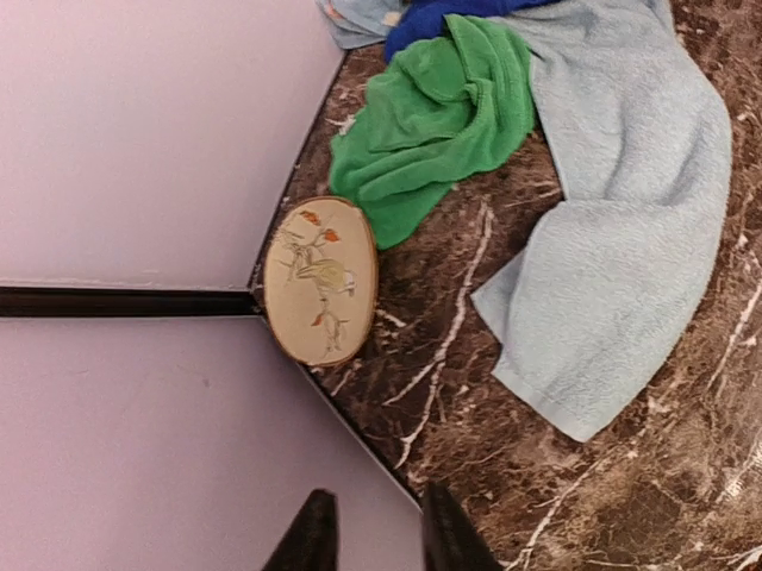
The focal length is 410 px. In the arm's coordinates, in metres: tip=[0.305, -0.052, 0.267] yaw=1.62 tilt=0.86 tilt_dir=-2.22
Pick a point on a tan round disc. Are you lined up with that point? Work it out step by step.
Tan round disc: at (322, 273)
Going straight down, the gripper lands at: (589, 379)
Offset right in the picture ≈ -0.297 m
Offset up in the picture ≈ 0.107 m
Picture right, in the arm's axes = (cos(yaw), sin(yaw)) = (cos(1.62), sin(1.62)) = (-0.049, 0.999)
Picture up, in the arm's axes = (-sin(yaw), cos(yaw)) = (-0.999, -0.049)
Move = offset right · picture right + offset up · picture up = -0.297 · (-0.049, 0.999) + 0.107 · (-0.999, -0.049) = (-0.092, -0.302) m
Target = tip + move = (0.305, -0.052) + (-0.092, -0.302) = (0.213, -0.354) m
Distance to move = √((-0.092)² + (-0.302)²) = 0.316 m
Lined up (within 0.02 m)? 0.316 ≥ 0.02, so no
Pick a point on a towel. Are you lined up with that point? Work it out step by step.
Towel: at (448, 112)
Going straight down, the gripper lands at: (589, 379)
Offset right in the picture ≈ -0.098 m
Offset up in the picture ≈ 0.227 m
Picture right, in the arm's axes = (cos(yaw), sin(yaw)) = (cos(1.62), sin(1.62)) = (-0.049, 0.999)
Picture up, in the arm's axes = (-sin(yaw), cos(yaw)) = (-0.999, -0.049)
Move = offset right · picture right + offset up · picture up = -0.098 · (-0.049, 0.999) + 0.227 · (-0.999, -0.049) = (-0.222, -0.109) m
Target = tip + move = (0.305, -0.052) + (-0.222, -0.109) = (0.083, -0.161) m
Distance to move = √((-0.222)² + (-0.109)²) = 0.247 m
Lined up (within 0.02 m)? 0.247 ≥ 0.02, so no
